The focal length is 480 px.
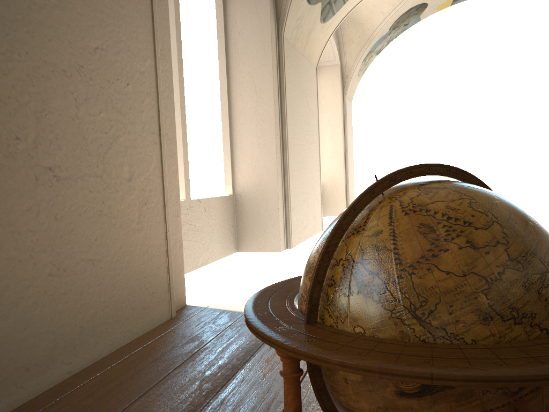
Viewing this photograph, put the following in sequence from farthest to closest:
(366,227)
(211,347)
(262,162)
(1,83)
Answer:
(262,162), (211,347), (1,83), (366,227)

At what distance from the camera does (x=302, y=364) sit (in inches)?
142

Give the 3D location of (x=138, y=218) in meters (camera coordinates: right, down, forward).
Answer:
(-1.28, 0.02, 4.47)

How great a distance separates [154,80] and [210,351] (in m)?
2.71

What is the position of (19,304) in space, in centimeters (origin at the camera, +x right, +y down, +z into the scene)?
(-169, 59, 315)

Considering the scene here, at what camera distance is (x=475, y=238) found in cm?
127

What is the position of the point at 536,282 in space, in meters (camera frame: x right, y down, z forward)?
(0.69, 0.17, 1.24)

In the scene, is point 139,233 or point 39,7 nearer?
point 39,7

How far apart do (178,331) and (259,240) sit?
482cm

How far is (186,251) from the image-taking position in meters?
7.44

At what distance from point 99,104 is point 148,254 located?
4.82ft

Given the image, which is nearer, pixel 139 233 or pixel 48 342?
pixel 48 342

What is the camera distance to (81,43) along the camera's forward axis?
148 inches

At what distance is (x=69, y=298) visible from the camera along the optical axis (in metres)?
3.59

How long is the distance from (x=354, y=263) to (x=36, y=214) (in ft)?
8.86

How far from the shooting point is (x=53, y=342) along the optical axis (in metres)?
3.43

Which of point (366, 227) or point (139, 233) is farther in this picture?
point (139, 233)

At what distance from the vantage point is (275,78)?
9.08 meters

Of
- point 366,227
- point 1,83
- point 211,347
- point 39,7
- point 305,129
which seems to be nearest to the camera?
point 366,227

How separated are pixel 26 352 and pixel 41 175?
1.21m

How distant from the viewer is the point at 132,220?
4383mm

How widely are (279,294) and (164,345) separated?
274 cm

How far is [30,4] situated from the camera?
3.29m
